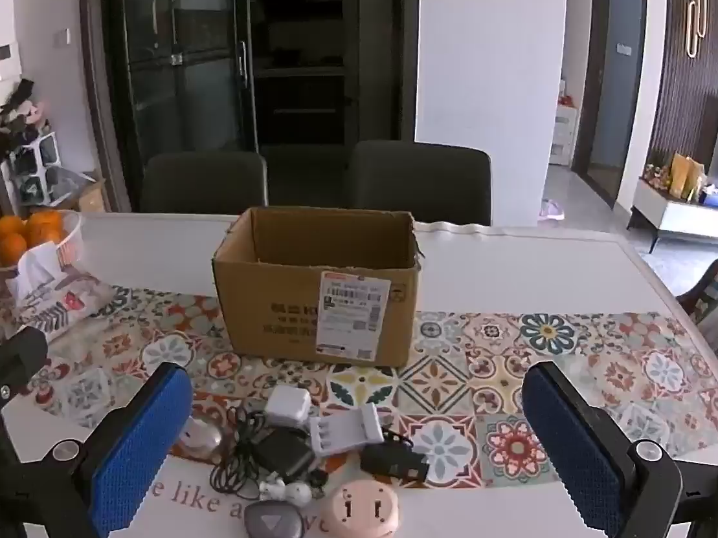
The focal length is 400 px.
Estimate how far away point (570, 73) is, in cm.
318.2
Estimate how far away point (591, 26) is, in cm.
279.8
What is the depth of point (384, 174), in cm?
100.4
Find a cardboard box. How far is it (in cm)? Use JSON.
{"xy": [309, 283], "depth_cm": 43.6}
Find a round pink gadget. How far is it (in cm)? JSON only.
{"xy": [363, 507], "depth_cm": 30.4}
